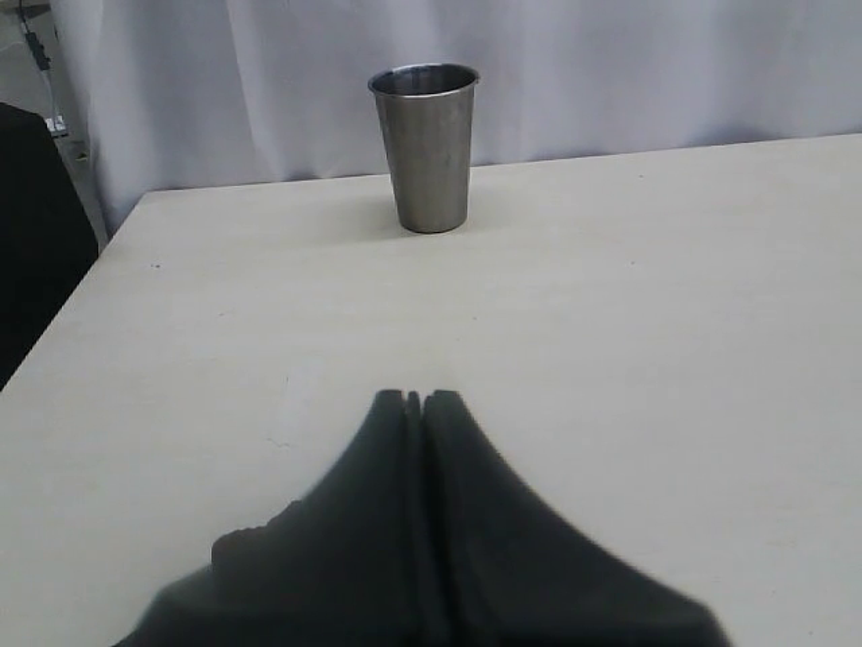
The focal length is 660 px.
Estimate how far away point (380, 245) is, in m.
0.566
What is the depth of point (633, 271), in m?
0.498
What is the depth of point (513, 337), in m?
0.442
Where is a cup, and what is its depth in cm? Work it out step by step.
Pixel: (427, 144)
Opposite edges: (423, 65), (423, 233)
Span in pixels = 233 − 65 = 168 px
Physical span ≈ 14.2 cm
Distance from the camera = focal length × physical span ÷ span in pixels = 660 × 14.2 ÷ 168 = 55.8 cm
